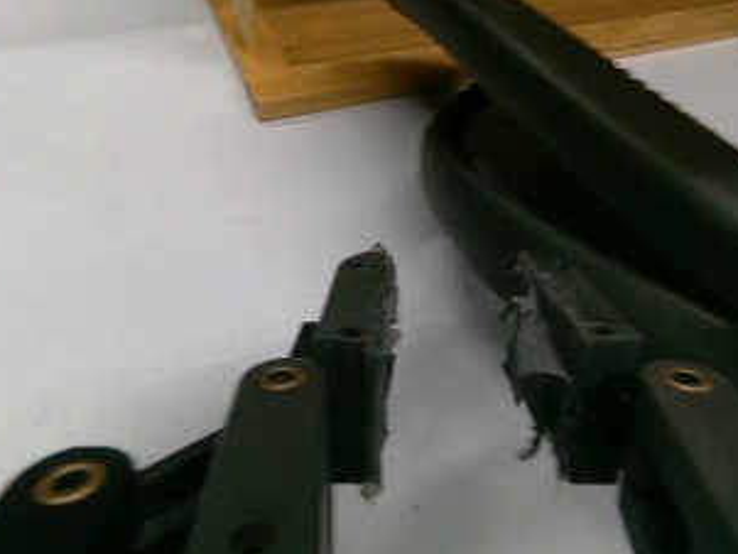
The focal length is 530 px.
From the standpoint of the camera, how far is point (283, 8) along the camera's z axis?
0.874 ft

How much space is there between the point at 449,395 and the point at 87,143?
16.5cm

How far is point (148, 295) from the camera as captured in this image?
0.555 feet

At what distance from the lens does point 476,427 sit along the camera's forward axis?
0.148 meters

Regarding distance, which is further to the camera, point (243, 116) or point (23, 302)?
point (243, 116)

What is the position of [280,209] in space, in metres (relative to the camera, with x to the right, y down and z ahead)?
(-0.031, -0.024, 0.194)

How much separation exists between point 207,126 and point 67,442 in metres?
0.129

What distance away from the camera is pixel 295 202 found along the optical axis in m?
0.196

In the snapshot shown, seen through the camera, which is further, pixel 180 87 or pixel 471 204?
pixel 180 87

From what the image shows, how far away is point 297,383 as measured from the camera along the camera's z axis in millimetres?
72

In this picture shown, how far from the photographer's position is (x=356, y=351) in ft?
0.250

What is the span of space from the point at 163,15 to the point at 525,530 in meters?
0.273

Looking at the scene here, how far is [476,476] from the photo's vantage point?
0.140 meters

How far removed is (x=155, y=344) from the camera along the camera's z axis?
0.522ft

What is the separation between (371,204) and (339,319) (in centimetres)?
12.0

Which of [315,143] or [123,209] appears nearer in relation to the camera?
[123,209]

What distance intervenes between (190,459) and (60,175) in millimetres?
168

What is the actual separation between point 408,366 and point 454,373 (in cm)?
1.4

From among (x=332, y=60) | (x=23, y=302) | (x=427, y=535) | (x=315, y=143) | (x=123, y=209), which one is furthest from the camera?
(x=332, y=60)

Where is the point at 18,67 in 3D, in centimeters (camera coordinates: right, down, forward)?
(-14.7, -8.8, 23.3)

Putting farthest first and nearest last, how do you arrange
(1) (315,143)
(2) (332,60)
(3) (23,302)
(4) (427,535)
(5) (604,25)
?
(5) (604,25) > (2) (332,60) > (1) (315,143) > (3) (23,302) > (4) (427,535)

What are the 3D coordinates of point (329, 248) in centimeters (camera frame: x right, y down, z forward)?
(-1.3, -1.0, 18.4)

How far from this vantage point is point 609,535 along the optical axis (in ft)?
0.434
